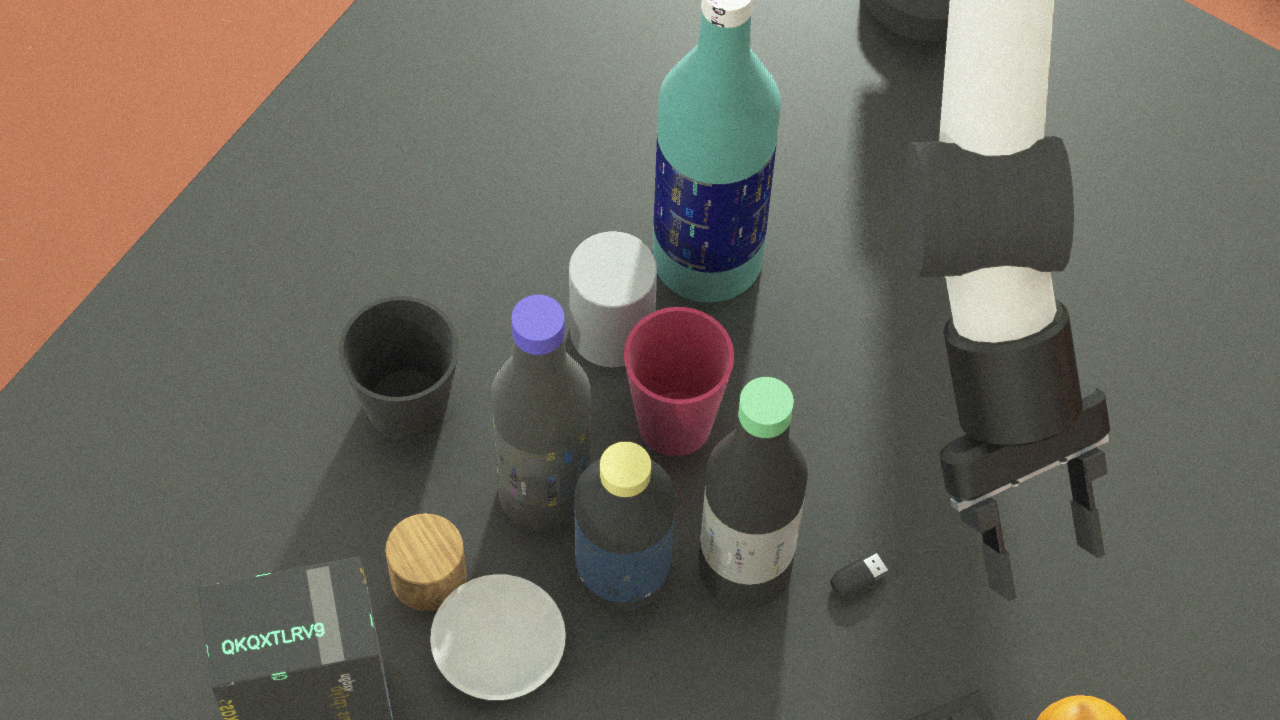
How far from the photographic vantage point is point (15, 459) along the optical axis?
5.374 feet

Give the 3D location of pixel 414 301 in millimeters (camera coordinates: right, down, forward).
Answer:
(-144, -37, 1609)

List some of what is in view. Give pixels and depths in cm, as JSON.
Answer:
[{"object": "bowl", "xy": [498, 637], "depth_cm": 158.0}, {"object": "bottle", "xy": [715, 160], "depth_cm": 154.6}]

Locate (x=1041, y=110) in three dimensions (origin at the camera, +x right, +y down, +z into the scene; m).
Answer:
(0.221, -0.137, 1.383)

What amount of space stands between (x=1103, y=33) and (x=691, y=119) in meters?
0.424

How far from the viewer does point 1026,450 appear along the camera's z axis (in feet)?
4.740

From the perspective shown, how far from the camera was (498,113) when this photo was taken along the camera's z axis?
5.812 ft

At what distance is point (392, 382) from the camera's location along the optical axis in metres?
1.664

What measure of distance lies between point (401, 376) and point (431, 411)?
0.204ft

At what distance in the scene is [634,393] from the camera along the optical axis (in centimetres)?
158.4

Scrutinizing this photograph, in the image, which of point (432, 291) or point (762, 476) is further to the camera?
point (432, 291)

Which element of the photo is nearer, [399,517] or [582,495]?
[582,495]

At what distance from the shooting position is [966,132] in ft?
4.505

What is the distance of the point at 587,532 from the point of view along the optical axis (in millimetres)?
1511

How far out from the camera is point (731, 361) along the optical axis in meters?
1.572

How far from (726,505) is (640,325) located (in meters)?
0.160

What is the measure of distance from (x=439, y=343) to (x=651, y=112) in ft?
0.851
